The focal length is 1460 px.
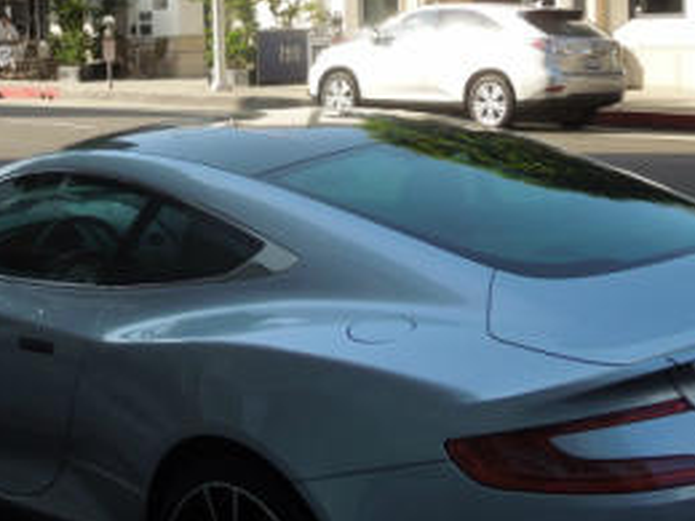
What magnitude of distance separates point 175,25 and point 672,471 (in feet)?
103

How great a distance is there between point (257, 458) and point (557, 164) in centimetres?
159

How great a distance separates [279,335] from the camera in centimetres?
337

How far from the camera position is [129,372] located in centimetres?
364

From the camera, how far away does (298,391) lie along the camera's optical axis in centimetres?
324

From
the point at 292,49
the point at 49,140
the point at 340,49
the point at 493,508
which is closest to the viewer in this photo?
the point at 493,508

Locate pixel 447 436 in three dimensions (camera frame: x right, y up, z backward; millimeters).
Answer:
(198, -352, -3017)

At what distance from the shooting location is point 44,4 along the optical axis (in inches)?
1413

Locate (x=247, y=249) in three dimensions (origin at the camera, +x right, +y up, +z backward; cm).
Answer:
(-25, 3, -368)

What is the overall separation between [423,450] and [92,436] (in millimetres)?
1094

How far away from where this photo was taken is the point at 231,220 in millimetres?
3753

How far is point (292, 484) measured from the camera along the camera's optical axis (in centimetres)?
321

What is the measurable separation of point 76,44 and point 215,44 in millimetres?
6952

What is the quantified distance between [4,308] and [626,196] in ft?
5.87

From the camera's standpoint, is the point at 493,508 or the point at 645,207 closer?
the point at 493,508

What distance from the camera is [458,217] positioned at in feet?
12.5

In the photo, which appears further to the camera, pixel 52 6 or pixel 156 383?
pixel 52 6

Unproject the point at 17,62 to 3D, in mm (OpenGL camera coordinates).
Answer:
(-7703, 4602, -33452)

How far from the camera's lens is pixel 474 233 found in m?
3.72

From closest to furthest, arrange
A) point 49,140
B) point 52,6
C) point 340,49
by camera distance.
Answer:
point 49,140, point 340,49, point 52,6

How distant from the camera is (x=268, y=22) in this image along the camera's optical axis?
30.3m

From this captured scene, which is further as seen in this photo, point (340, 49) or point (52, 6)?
point (52, 6)

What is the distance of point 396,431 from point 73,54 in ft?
101
